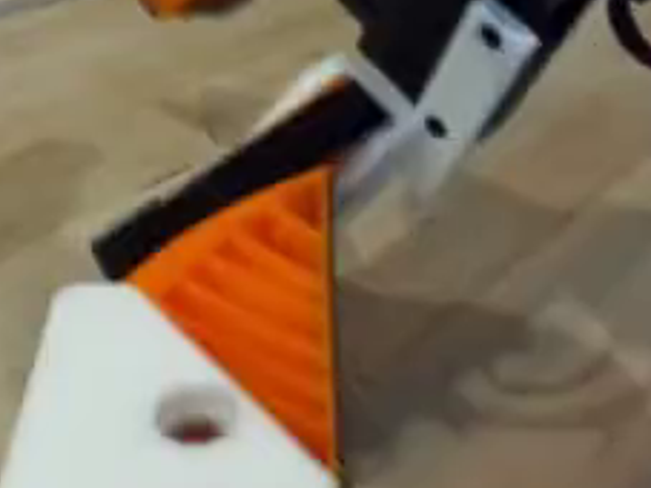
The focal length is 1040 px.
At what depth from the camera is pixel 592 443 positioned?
37.6 centimetres

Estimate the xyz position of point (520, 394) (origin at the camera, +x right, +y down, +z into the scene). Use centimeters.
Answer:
(7.2, 5.5, 38.7)

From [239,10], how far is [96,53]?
0.092 m

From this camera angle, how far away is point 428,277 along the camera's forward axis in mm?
429

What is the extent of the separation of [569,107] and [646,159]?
5.1cm

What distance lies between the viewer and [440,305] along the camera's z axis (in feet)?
1.367

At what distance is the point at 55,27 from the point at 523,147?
247 mm

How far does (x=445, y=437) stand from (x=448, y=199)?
0.442ft

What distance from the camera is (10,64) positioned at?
19.73 inches

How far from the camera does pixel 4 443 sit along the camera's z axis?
1.117 ft

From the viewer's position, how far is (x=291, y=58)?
543mm

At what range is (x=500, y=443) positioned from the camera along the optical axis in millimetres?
370

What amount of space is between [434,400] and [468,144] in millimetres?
134

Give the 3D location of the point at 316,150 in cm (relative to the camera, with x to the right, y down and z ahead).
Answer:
(-0.2, -2.5, 27.5)

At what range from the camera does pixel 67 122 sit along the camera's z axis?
0.473m

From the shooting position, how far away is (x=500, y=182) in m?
0.487

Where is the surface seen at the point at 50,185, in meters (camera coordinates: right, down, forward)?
(-0.115, -0.025, 0.439)
